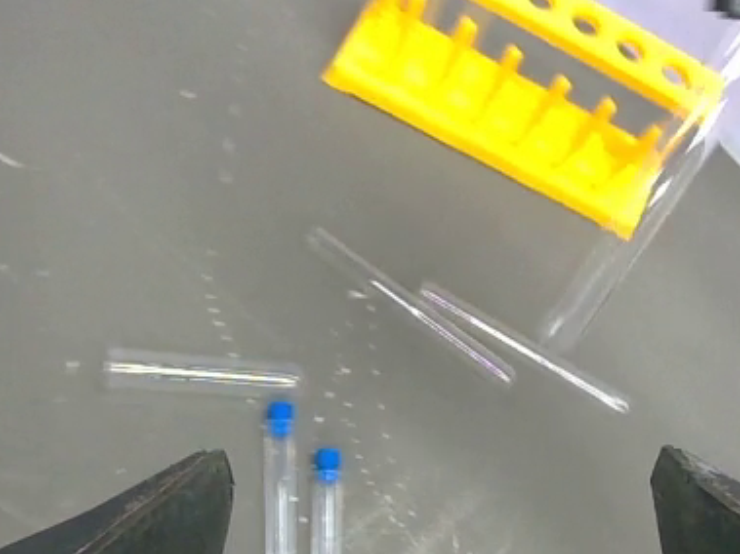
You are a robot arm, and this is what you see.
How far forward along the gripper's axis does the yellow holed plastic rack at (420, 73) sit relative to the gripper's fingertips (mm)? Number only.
400

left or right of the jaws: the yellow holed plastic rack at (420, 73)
left

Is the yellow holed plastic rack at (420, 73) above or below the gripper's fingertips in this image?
above

